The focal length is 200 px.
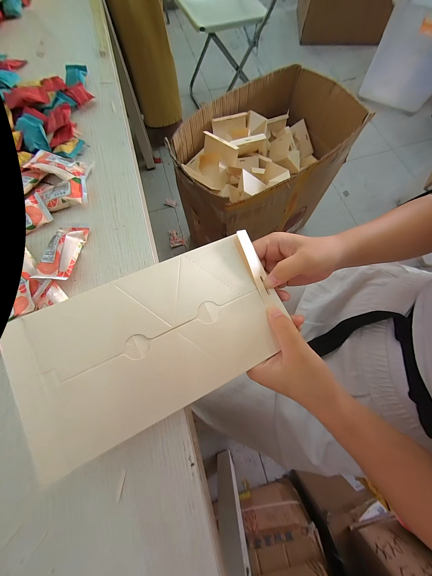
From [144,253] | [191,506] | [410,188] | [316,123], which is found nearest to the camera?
[191,506]

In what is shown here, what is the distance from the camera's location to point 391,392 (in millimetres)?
279

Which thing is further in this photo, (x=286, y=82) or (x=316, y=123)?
(x=316, y=123)

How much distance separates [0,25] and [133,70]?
685 mm

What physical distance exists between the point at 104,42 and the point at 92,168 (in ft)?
0.947

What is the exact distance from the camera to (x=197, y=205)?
64.2cm

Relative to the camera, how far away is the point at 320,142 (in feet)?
2.547

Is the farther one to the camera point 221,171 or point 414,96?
point 414,96

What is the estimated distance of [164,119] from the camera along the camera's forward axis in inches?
42.39

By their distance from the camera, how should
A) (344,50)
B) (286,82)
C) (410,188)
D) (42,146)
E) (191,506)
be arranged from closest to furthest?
(191,506), (42,146), (286,82), (410,188), (344,50)

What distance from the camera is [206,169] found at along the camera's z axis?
2.192 feet

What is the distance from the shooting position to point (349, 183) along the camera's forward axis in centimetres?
110.3

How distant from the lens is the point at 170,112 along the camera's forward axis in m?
1.078

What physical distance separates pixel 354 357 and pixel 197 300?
27.4 cm

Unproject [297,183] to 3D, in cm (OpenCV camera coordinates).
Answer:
(22.9, -29.4, 56.6)

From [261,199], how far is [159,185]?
82.6 cm

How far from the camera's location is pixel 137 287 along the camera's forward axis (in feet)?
0.618

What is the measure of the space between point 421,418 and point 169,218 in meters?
1.132

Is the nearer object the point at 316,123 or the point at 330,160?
the point at 330,160

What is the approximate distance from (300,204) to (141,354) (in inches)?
29.12

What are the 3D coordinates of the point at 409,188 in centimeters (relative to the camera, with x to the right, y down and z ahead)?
(106.8, -54.6, 111.1)

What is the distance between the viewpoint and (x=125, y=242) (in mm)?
239

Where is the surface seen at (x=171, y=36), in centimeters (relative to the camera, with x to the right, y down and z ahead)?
(-35.7, -201.1, 160.8)
